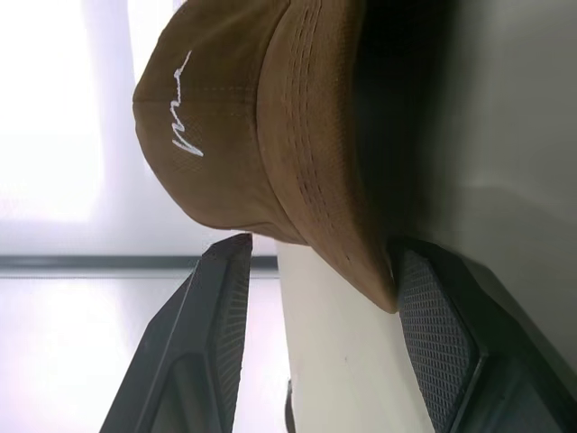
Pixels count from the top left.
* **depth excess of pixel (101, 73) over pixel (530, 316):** 64 cm
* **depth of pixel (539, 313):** 6 cm
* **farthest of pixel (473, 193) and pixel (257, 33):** pixel (257, 33)
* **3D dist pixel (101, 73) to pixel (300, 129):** 77 cm
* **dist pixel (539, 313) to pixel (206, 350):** 6 cm
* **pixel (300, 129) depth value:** 9 cm
